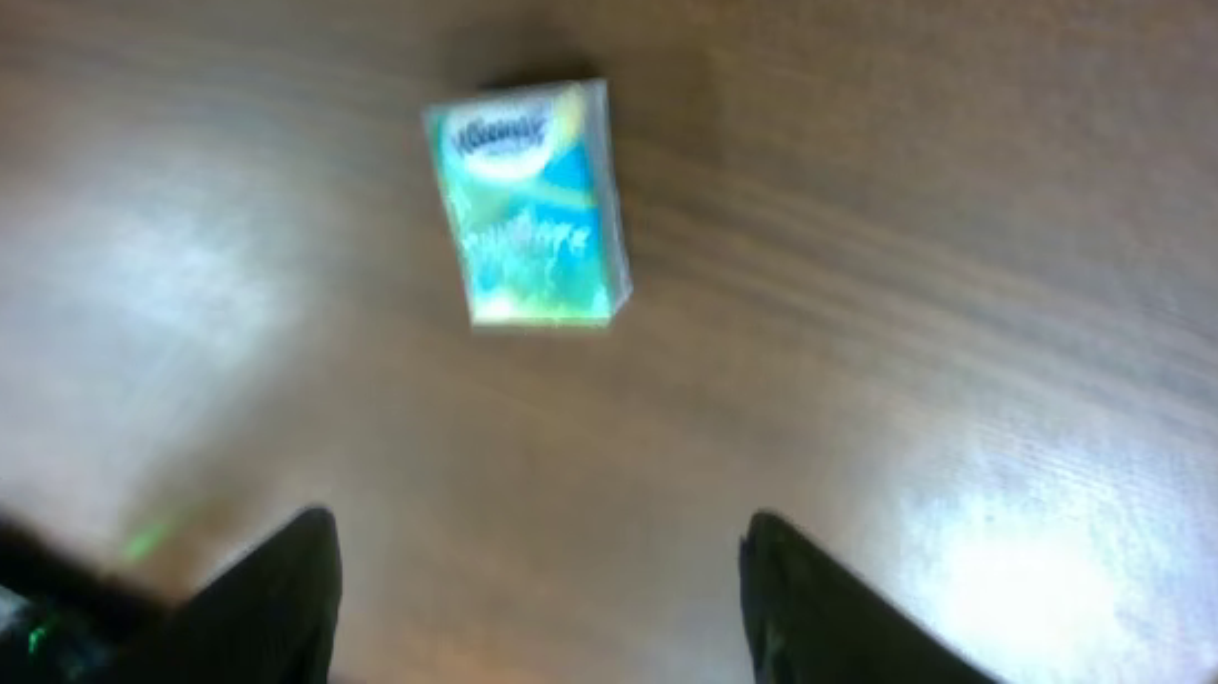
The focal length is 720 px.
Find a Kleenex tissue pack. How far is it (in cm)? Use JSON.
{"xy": [516, 138], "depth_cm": 21.7}
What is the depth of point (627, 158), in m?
0.240
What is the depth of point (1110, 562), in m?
0.238
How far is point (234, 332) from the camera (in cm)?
32.5
